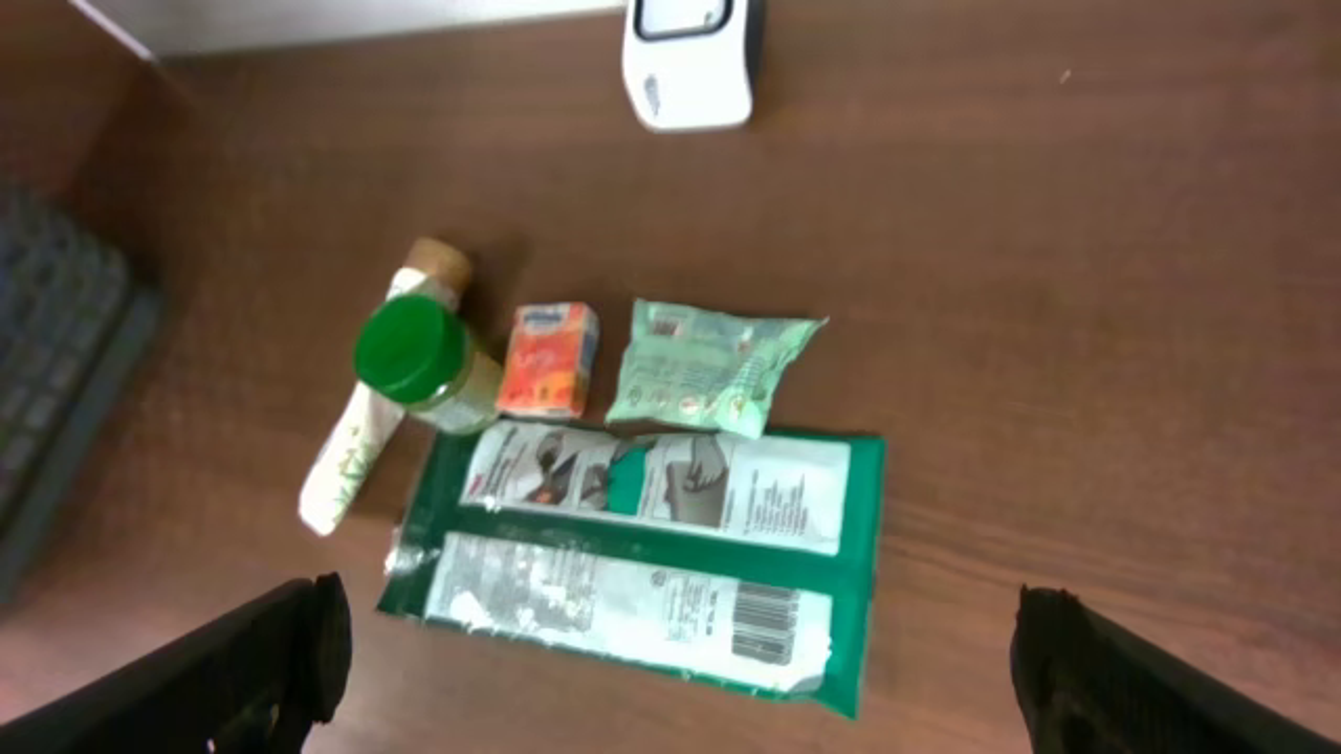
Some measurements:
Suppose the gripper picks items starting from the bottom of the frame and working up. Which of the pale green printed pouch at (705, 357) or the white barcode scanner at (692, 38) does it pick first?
the pale green printed pouch

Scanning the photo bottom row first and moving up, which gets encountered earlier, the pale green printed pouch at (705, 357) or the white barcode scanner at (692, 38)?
the pale green printed pouch

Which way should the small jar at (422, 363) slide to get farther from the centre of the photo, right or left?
left

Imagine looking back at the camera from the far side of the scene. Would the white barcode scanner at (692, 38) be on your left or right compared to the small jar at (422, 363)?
left

